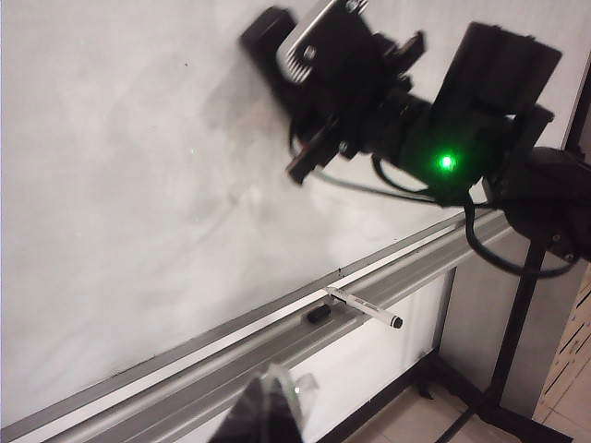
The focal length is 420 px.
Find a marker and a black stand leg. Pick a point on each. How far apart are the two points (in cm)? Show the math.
Marker: at (364, 307), depth ≈ 56.8 cm
Black stand leg: at (517, 323), depth ≈ 151.2 cm
Difference across the image ≈ 72.9 cm
Depth difference = 151.2 - 56.8 = 94.4 cm
Distance = √(difference across the image² + depth difference²) = √(72.9² + 94.4²) = 119.3 cm
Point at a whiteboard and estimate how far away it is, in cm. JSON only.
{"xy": [130, 185], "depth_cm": 35.8}
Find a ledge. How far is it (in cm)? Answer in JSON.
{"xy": [278, 336], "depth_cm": 54.2}
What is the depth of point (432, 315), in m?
1.71
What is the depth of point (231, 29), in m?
0.36
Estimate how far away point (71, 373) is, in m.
0.39
